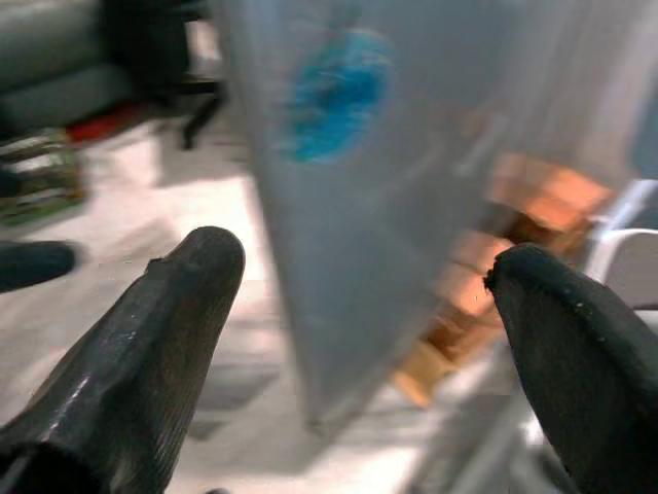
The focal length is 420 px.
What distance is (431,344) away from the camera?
804mm

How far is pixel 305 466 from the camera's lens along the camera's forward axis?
0.802 m

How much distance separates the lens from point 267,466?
0.802 metres

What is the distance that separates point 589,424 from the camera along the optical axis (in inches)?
2.62

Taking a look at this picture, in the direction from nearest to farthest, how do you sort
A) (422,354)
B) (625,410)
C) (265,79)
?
(625,410) → (265,79) → (422,354)

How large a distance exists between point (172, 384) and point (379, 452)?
849 millimetres

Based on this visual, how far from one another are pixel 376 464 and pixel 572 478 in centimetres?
82.8

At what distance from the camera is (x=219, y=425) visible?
84.5 centimetres

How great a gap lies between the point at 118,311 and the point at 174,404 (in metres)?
0.018

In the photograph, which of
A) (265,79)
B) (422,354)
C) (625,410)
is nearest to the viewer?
(625,410)

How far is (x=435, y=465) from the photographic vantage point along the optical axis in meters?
0.790

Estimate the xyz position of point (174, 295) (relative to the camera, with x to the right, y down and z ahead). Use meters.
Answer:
(-0.025, 0.009, 0.068)

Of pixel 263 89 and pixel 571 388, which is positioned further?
pixel 263 89

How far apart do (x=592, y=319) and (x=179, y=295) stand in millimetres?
68

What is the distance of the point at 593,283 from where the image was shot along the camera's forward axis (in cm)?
7.4

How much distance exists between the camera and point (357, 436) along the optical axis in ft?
2.709

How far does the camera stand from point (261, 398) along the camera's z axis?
2.862 feet

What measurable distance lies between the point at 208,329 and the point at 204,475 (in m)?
0.863

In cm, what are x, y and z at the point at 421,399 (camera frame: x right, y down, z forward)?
(18.6, 31.3, 82.4)

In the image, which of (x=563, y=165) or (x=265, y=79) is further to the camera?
(x=563, y=165)

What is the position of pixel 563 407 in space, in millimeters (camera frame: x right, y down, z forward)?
(42, 29, 73)

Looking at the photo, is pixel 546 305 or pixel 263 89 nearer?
pixel 546 305

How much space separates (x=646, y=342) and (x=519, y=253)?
0.034 meters
